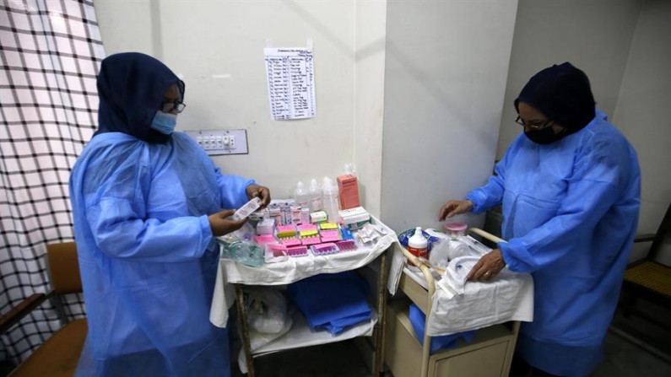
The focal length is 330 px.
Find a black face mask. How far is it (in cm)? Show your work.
Position in the image: (544, 136)
Edges: (524, 134), (565, 135)
Span in pixels = sqrt((565 - 524)**2 + (135 - 134)**2) = 41 px
Actual span ~ 13.2 cm
Depth = focal length * actual span / span in pixels = 330 * 13.2 / 41 = 106.2 cm
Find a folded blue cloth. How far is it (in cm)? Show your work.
Position in the image: (332, 300)
Edges: (289, 296), (367, 304)
Span in pixels = sqrt((367 - 289)**2 + (304 - 296)**2) = 78 px
Actual span ~ 31.1 cm
Depth = focal length * actual span / span in pixels = 330 * 31.1 / 78 = 131.6 cm
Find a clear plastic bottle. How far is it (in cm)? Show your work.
Position in the image: (331, 200)
Edges: (327, 177), (335, 222)
Span in pixels = sqrt((335 - 327)**2 + (222 - 177)**2) = 46 px
Actual span ~ 19.4 cm
Depth = focal length * actual span / span in pixels = 330 * 19.4 / 46 = 139.2 cm
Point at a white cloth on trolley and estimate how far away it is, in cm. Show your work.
Position in the image: (290, 271)
Edges: (213, 295), (397, 241)
Span in pixels = sqrt((397 - 213)**2 + (295 - 241)**2) = 192 px
Actual span ~ 60.8 cm
Depth = focal length * actual span / span in pixels = 330 * 60.8 / 192 = 104.5 cm
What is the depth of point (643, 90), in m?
1.810
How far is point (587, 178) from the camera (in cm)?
97.8
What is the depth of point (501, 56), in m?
1.305
